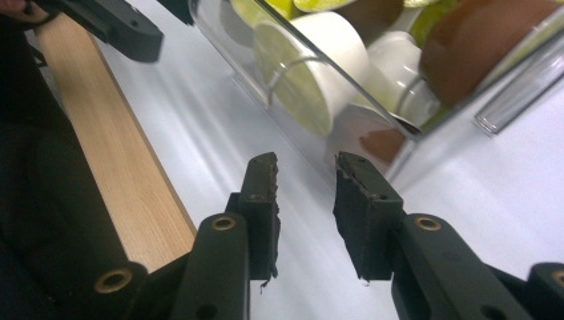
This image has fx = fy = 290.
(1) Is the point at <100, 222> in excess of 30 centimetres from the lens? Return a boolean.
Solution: false
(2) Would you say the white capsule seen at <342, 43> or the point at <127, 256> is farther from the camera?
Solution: point at <127, 256>
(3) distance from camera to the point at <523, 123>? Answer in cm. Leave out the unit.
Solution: 18.1
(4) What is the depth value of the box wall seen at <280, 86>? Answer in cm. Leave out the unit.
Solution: 13.1
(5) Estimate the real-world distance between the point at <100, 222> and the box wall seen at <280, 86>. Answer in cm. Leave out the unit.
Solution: 16.7
